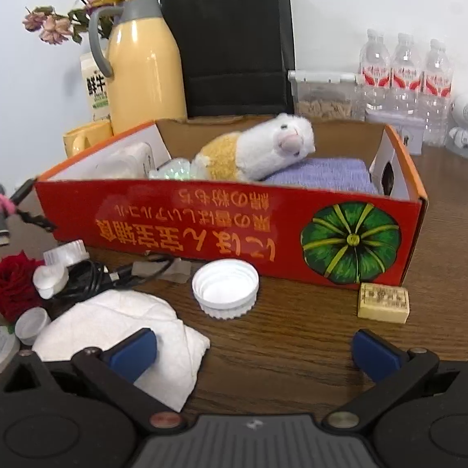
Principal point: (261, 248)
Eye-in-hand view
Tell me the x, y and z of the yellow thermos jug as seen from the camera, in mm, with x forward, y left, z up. (385, 177, 291)
